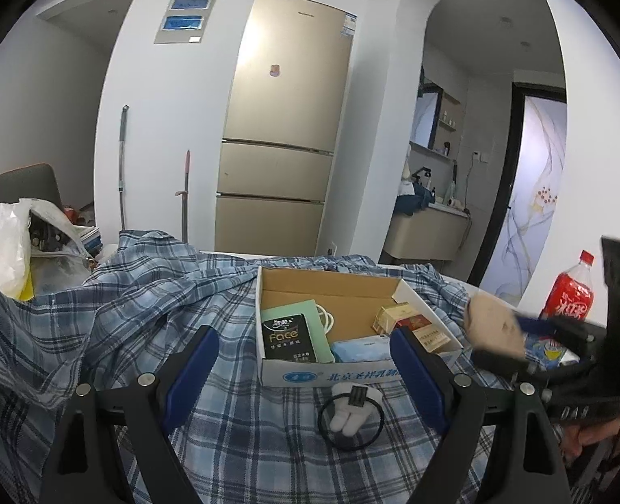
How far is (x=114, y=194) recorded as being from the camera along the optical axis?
1.263 metres

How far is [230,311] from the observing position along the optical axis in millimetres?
314

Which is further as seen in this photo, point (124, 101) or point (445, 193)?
point (445, 193)

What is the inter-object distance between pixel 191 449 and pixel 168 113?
1.675 m

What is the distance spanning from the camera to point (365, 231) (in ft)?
4.849

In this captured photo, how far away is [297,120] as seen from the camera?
1026 mm

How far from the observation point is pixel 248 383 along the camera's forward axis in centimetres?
20.7

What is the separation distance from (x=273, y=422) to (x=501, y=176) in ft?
7.436

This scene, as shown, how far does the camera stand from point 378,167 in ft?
4.357

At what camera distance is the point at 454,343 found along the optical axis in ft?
0.870

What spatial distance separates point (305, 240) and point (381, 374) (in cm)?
107.8

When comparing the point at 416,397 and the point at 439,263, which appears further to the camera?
the point at 439,263

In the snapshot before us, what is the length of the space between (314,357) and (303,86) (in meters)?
1.132

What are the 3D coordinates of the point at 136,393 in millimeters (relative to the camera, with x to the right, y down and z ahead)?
(-52, 42, 52)

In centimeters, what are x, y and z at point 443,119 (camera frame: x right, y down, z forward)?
(118.4, -117.8, 175.7)

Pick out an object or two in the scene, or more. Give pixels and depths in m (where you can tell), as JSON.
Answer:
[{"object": "plastic bag", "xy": [4, 246]}, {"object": "black hair tie", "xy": [352, 423]}, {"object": "box", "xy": [289, 372], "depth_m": 0.202}, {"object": "cola bottle", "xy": [569, 299]}]

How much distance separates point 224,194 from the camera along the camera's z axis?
1072 mm

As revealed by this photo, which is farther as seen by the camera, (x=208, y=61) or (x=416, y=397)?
(x=208, y=61)
